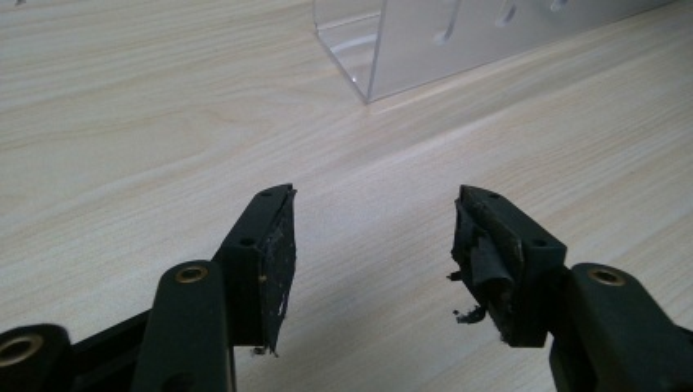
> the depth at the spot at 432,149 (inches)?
I'd say 7.0 in.
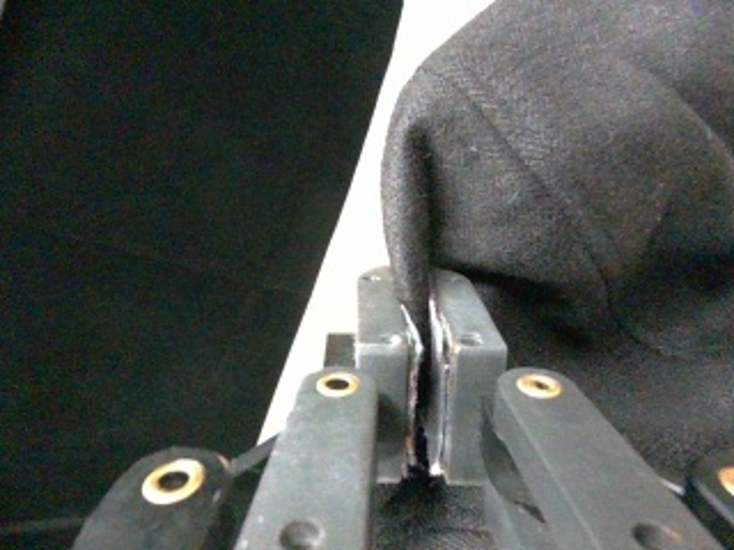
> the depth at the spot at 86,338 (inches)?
I'd say 40.8 in.
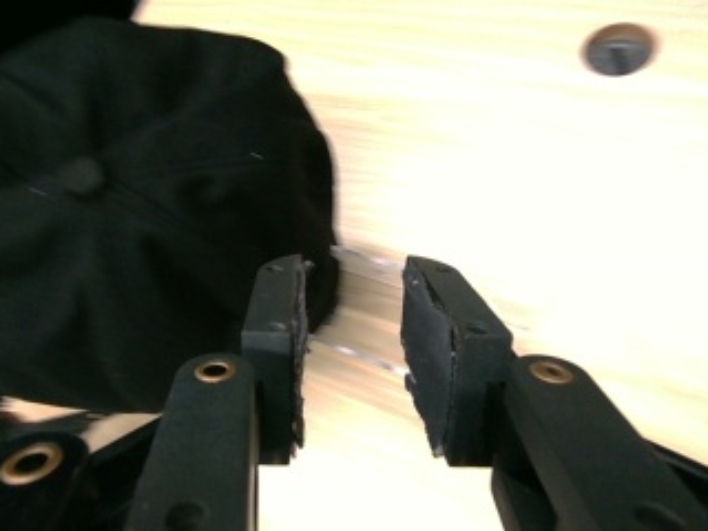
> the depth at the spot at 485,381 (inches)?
I'd say 3.1 in.
